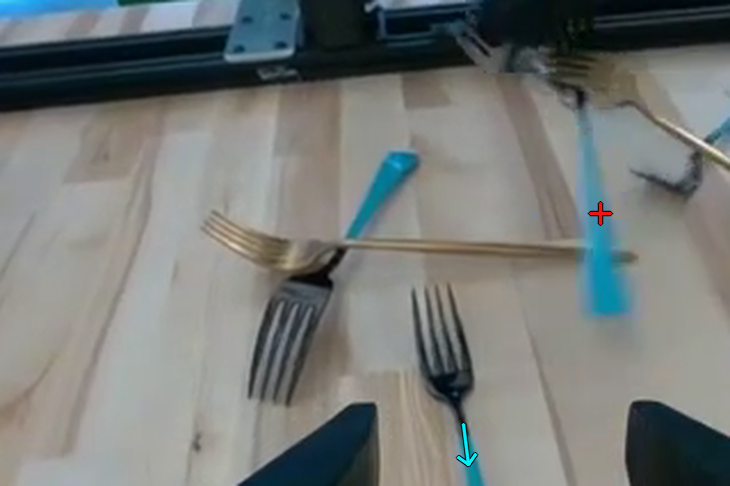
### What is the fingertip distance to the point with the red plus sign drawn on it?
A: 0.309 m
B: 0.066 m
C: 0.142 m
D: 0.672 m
A: 0.309 m

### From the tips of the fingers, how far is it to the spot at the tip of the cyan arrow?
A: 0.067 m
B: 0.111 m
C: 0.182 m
C: 0.182 m

